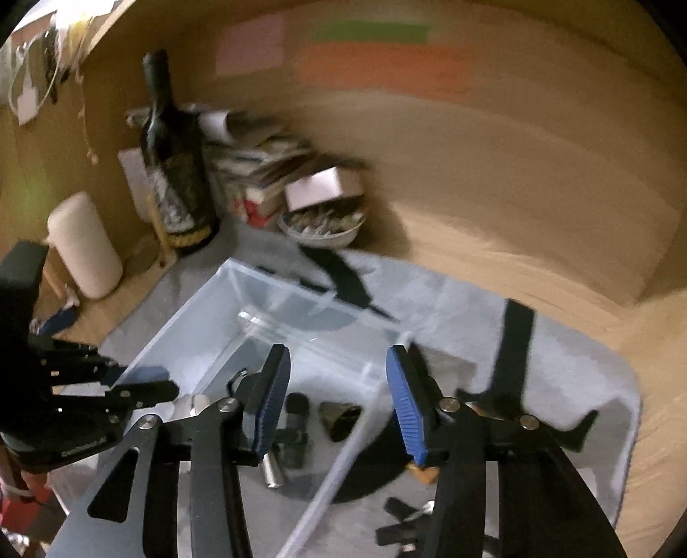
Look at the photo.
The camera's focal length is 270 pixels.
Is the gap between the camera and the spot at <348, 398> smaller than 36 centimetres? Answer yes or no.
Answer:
yes
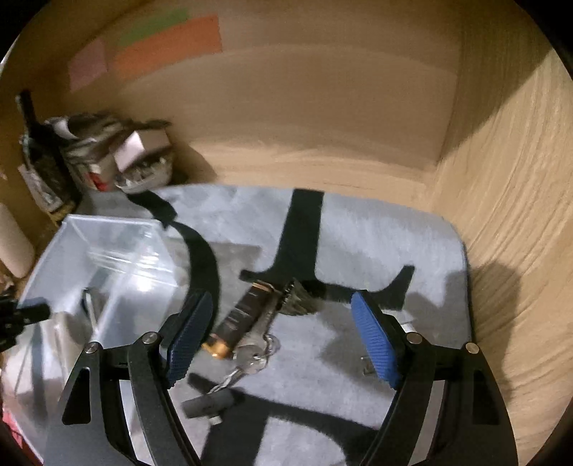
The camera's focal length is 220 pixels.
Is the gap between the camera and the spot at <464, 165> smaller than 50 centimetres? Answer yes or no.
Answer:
yes
